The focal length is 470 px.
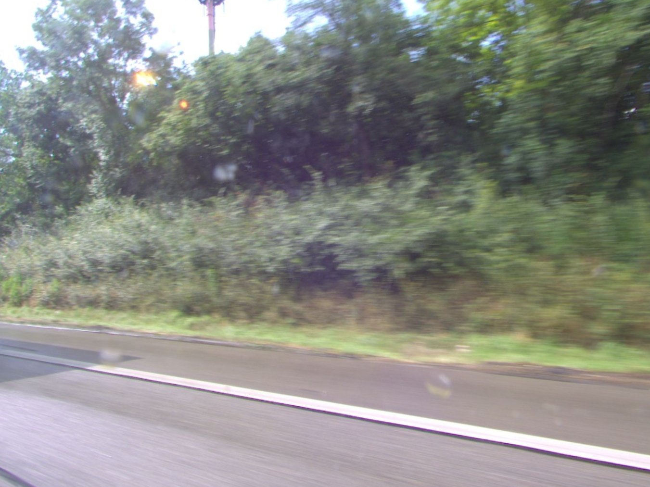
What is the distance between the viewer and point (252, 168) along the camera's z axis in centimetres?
2249

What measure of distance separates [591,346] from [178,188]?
20.2 m

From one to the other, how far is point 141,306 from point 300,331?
300 inches

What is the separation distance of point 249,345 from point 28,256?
1894 centimetres

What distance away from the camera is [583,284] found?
9.41 m

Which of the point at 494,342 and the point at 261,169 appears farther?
the point at 261,169

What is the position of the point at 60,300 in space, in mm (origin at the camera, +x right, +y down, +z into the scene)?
(-11165, 2320, 20276)

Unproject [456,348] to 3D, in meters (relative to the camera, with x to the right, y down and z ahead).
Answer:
(2.88, 2.21, 10.13)

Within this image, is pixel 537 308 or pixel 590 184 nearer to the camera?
pixel 537 308

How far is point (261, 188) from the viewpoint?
2103 centimetres

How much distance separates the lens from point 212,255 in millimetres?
16417

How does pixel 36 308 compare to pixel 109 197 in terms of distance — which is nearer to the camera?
pixel 36 308

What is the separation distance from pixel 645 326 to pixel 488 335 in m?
2.93

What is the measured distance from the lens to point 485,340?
10.0m

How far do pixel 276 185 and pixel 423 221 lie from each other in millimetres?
10071

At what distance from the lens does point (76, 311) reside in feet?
61.3

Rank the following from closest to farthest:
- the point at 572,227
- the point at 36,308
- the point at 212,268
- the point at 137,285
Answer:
the point at 572,227 < the point at 212,268 < the point at 137,285 < the point at 36,308

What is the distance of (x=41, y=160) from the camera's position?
91.8ft

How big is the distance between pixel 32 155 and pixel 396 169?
76.3 feet

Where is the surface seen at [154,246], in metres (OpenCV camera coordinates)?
(-6.73, 0.12, 18.94)

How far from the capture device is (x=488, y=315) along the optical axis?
10.3m

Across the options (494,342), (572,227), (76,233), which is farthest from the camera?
(76,233)

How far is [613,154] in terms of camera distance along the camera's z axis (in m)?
12.9
